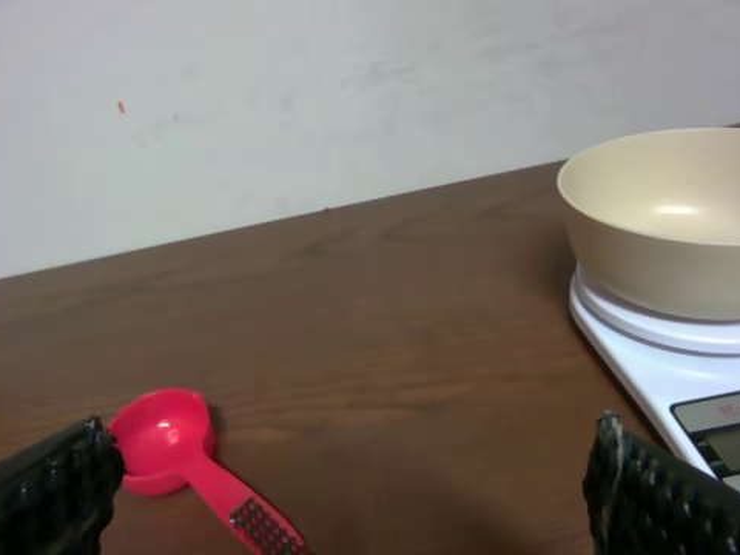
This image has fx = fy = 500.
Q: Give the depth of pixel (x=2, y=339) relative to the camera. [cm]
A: 48.2
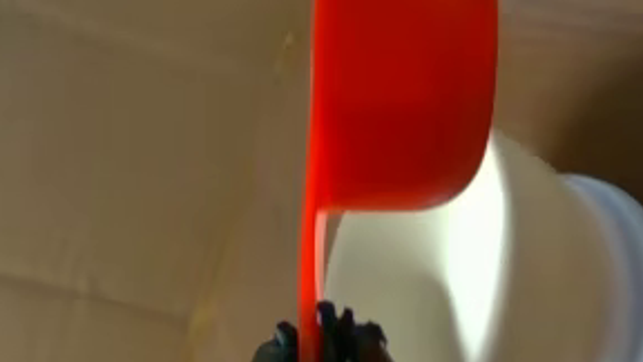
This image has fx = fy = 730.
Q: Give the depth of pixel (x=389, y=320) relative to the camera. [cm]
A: 41.3
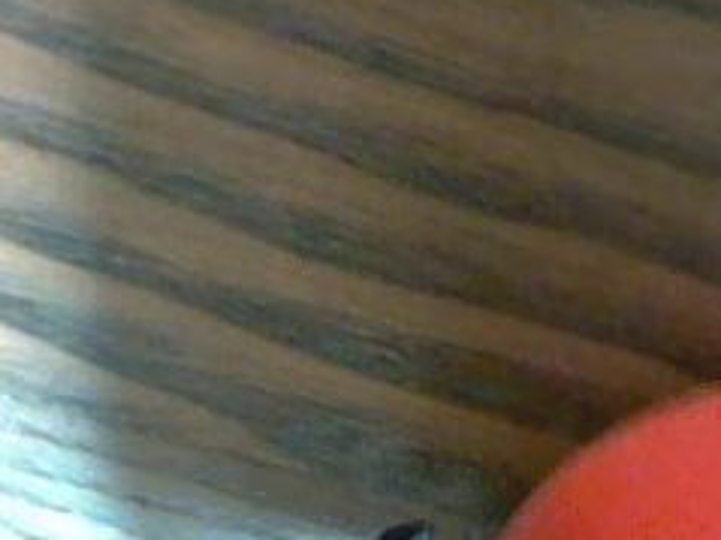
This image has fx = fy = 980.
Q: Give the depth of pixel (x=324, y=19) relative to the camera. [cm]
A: 9.6
